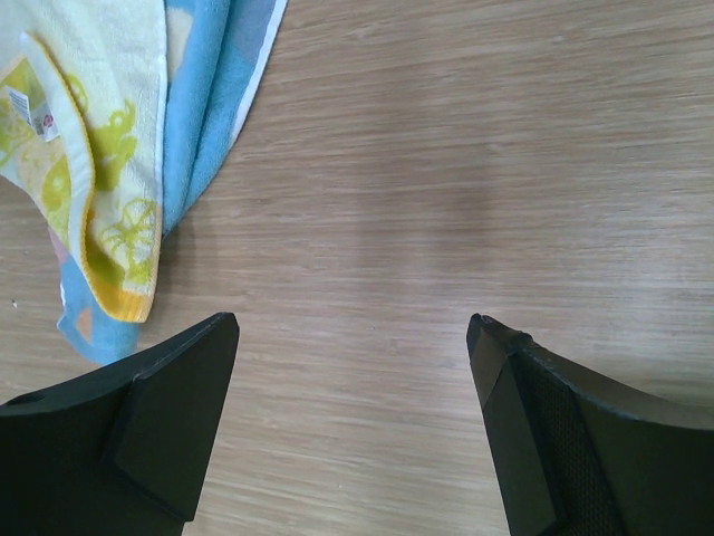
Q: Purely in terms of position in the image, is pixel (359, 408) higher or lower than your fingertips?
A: Lower.
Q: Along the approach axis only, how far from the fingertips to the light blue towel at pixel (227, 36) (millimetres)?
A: ~192 millimetres.
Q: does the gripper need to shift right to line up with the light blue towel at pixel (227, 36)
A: No.
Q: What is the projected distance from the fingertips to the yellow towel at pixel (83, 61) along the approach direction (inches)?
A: ~8.6 inches.
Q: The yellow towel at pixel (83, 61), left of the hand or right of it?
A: Left.
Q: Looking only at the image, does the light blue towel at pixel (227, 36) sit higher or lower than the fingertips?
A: Higher.
